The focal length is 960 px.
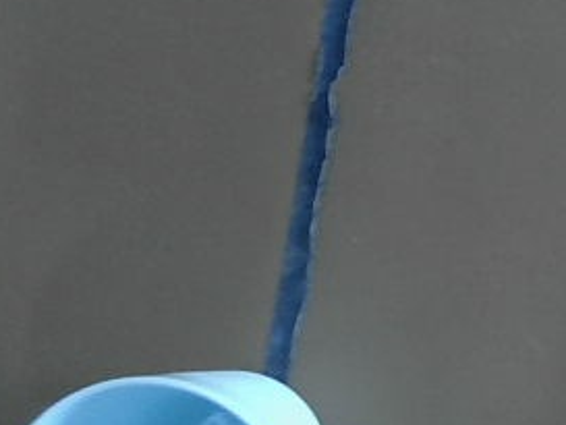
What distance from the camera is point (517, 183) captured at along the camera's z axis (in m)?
0.29

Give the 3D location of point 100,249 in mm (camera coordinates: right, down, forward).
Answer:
(-58, 12, 320)

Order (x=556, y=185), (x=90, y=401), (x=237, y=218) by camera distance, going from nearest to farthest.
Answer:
1. (x=90, y=401)
2. (x=556, y=185)
3. (x=237, y=218)

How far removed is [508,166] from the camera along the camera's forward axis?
29.2cm

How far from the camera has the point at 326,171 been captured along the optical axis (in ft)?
1.00

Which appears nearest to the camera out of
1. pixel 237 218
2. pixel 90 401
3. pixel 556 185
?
pixel 90 401

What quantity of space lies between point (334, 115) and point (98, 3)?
8.6 cm

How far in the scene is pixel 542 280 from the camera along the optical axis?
0.29m

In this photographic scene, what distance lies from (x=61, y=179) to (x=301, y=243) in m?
0.08

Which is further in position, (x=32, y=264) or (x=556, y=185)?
(x=32, y=264)

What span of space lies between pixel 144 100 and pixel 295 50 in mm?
52

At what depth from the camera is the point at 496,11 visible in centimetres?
29.4

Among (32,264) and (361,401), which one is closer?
(361,401)

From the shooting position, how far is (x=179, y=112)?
1.033 ft

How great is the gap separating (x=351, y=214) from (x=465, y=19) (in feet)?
0.23

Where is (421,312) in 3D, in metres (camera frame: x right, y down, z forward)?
(0.043, 0.031, 0.297)

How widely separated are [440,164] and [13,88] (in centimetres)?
14.2

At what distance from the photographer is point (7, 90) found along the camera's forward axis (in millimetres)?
327

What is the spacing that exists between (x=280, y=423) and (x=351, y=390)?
2.19 inches

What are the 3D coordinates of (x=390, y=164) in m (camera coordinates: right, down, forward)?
(0.034, -0.015, 0.300)

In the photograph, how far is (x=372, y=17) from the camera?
0.30 meters

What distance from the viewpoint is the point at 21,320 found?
325mm

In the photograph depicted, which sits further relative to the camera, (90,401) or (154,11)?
(154,11)
